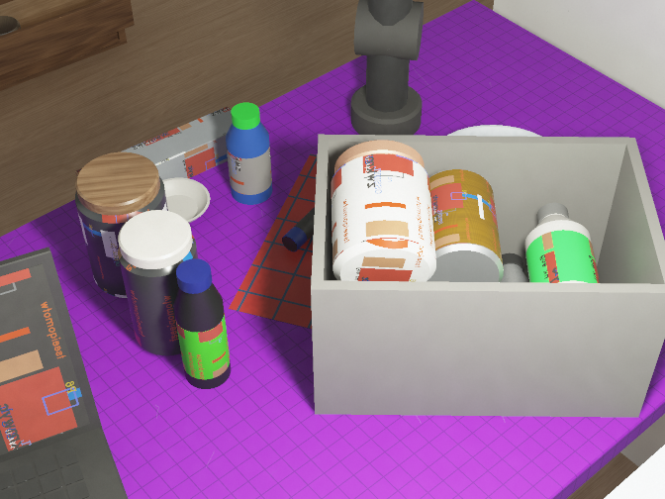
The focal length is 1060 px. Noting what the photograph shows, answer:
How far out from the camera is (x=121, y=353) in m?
1.038

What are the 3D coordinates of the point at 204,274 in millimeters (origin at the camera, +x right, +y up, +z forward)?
(-111, -22, 920)

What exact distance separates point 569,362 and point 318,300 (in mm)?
232

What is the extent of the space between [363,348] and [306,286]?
0.645 ft

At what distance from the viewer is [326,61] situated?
264.5cm

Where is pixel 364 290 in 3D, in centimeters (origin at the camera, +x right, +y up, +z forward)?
(2.6, -3.3, 86.3)

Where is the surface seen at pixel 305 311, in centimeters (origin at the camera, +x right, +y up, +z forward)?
(-2.7, -6.3, 107.4)

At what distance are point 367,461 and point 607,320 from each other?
0.246 metres

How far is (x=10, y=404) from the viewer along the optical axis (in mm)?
908

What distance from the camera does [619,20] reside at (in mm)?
1372

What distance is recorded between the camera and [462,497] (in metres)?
0.920

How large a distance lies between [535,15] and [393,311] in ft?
2.474

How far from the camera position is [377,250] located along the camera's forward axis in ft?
2.846

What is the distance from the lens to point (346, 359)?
3.040 ft

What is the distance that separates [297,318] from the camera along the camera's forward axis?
1.067 m

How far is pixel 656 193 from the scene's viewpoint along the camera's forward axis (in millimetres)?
1196

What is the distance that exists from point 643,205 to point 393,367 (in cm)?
26.4

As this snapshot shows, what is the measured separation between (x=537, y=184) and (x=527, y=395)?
21.0 centimetres
